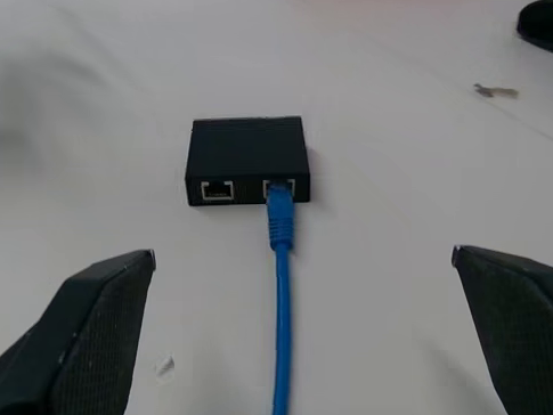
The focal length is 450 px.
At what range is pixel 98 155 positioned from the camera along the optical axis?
228 mm

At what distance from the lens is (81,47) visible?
1.042 feet

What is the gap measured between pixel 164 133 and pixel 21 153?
74mm

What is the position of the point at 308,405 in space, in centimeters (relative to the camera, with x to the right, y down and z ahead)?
(1.0, 6.1, 13.7)

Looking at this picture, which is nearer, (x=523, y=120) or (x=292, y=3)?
(x=523, y=120)

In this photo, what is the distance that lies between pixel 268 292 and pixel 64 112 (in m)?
0.173

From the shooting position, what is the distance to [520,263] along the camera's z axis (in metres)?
0.083

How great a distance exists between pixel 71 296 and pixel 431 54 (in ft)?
1.023

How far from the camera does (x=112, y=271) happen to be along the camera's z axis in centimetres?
7.9

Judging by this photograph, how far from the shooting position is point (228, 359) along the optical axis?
147 millimetres

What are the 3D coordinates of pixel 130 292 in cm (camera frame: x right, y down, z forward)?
(-2.8, 1.6, 8.5)

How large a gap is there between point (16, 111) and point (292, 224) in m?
0.185

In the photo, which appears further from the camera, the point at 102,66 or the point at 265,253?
the point at 102,66

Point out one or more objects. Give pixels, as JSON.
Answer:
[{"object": "blue Ethernet cable", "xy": [279, 326]}]

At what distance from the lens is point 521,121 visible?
25.7 cm

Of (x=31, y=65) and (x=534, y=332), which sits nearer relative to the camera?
(x=534, y=332)

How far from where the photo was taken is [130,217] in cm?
19.7

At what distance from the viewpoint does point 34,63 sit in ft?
0.981
